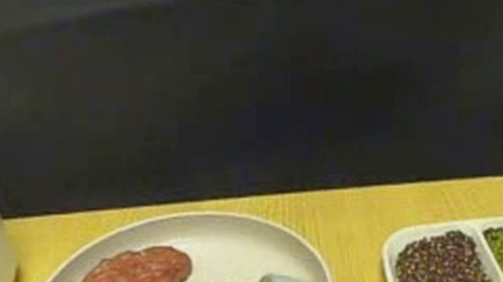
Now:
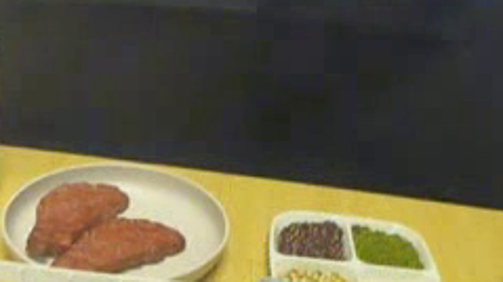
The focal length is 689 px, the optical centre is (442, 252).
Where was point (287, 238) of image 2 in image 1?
[407, 270]
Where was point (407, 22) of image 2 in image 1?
out of view
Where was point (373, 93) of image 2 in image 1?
[460, 55]
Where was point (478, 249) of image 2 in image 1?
out of view
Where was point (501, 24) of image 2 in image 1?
out of view
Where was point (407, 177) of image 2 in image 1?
out of view
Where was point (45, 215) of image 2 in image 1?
out of view
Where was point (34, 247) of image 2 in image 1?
out of view
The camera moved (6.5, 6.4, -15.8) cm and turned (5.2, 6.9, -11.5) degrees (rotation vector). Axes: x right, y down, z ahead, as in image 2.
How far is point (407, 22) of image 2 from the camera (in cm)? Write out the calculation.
In image 1: out of view, so can't triangulate
Depth ≈ 83.8 cm
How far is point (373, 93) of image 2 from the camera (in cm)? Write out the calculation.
In image 1: (460, 55)
Lens distortion: too large to triangulate
Depth ≈ 87.8 cm
